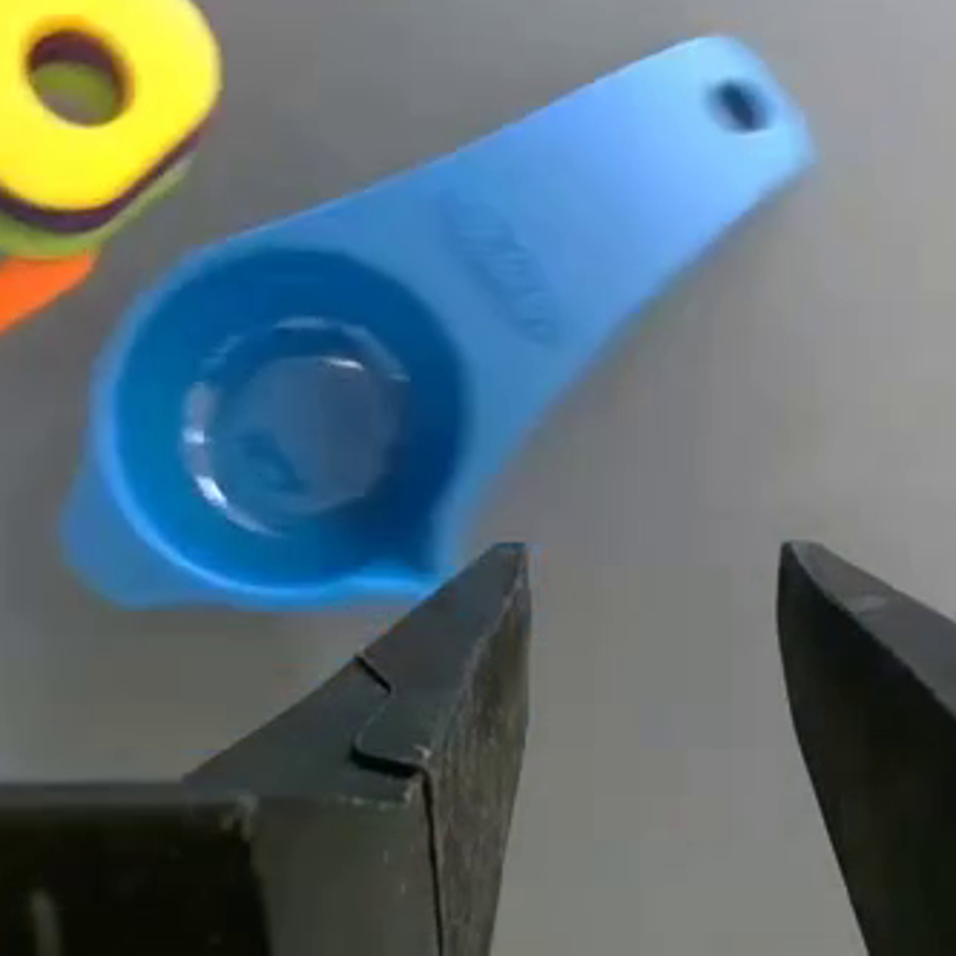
> The small blue cup at pixel column 279, row 440 sideways from the fingers: how far?
2.5in to the left.
> Distance from the jaw tips to the small blue cup at pixel column 279, row 440 along the approach axis?
2.1in.
